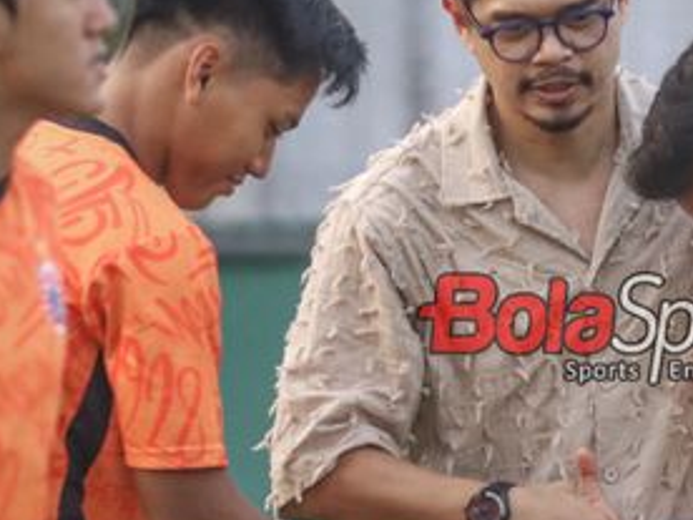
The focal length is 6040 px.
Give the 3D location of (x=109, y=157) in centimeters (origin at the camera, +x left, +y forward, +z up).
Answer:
(32, 827, 14)

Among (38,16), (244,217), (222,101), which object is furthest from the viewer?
(244,217)

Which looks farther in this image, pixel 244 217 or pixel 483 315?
pixel 244 217

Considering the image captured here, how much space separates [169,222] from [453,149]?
1.24m

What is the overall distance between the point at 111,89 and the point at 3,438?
1.62 metres

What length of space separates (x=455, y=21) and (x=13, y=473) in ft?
7.52

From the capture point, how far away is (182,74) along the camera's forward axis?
856 centimetres

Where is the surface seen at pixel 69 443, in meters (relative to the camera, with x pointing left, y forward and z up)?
(0.38, 8.20, -0.25)

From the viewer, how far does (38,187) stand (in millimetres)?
7476

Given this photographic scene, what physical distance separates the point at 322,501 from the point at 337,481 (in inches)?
3.2

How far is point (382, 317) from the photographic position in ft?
29.9

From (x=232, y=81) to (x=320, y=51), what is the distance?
0.16 meters

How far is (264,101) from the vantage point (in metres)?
8.61

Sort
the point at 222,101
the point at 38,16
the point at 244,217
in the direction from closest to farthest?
1. the point at 38,16
2. the point at 222,101
3. the point at 244,217

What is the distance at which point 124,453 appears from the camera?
8201 millimetres

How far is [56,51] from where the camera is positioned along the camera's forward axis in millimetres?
7056

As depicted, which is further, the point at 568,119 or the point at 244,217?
the point at 244,217

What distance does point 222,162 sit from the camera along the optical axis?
8.60m

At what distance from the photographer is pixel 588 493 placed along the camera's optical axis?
893cm

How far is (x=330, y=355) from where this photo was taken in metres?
9.17

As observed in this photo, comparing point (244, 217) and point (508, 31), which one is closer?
point (508, 31)

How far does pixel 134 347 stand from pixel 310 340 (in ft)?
4.16

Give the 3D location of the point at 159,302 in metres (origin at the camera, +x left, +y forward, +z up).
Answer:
(0.25, 7.99, -0.06)
